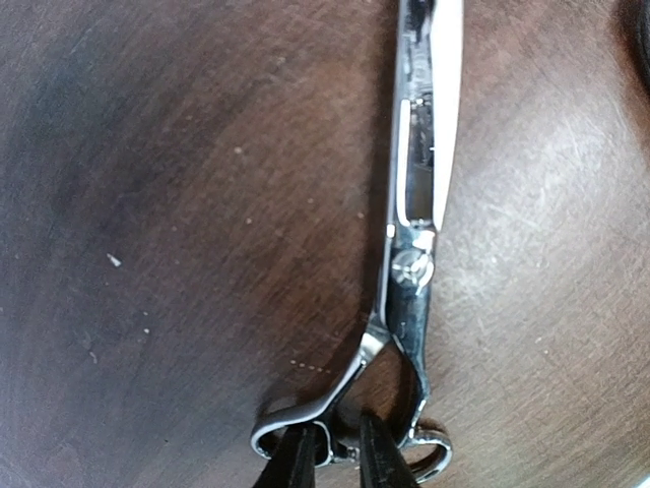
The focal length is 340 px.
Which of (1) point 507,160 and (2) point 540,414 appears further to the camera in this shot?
(2) point 540,414

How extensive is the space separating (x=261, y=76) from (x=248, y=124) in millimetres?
11

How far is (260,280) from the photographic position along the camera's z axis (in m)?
0.08

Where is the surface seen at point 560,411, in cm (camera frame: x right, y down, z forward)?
(7.8, 5.4, 9.2)

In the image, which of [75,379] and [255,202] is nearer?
[255,202]

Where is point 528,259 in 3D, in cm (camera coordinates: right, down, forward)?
(4.8, 0.1, 7.5)

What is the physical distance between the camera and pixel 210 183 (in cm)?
7.1

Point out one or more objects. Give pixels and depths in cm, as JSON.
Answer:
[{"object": "loose scissors", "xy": [416, 275], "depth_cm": 7.3}, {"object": "table", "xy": [152, 203], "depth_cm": 7.3}]

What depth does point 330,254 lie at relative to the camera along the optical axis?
7.6cm

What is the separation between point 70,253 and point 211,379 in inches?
2.17

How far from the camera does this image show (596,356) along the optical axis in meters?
0.08

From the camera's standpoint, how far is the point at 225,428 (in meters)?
0.10

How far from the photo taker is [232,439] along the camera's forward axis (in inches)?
3.84

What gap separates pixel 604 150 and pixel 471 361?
66mm

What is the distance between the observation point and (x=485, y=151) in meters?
0.07

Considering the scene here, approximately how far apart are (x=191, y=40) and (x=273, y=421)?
0.331 feet

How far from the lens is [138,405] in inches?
3.75
